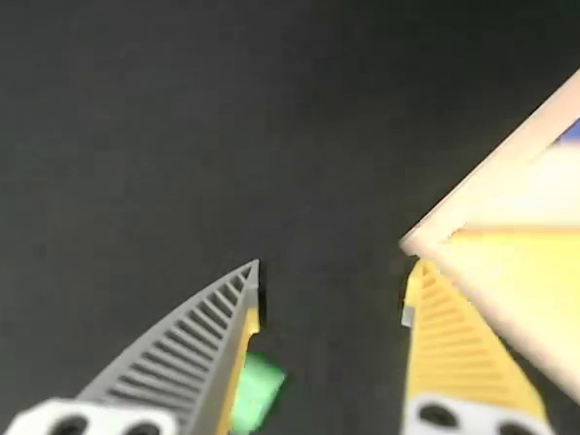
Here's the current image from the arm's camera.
**How far from the spot at pixel 266,169 is the spot at pixel 351,287? Give it in centimeters. No need to be exact.**
6

**Check whether the spot at pixel 100,213 lies at a greater depth than the spot at pixel 266,169. (Y/N)**
Y

**Is the distance from the camera to the spot at pixel 553,338 greater than the distance to the spot at pixel 281,317? (Y/N)**
N

**Estimate depth: the spot at pixel 137,309. Give it in centimeters. No need to be exact.**
23

**Quick check: how far is the spot at pixel 137,309 from the spot at pixel 482,205? Give it in centimeters. No need to be exact.**
17

**Let me check the distance from the spot at pixel 100,213 to the spot at pixel 553,338. Give it in centimeters. No need to be exact.**
21

**What's the z-distance of the spot at pixel 482,205 from the camera? Give it in centimeters. No need to be exact.**
17

**What's the camera depth reading for the spot at pixel 351,287? Give it in centimeters. No need to be exact.**
19

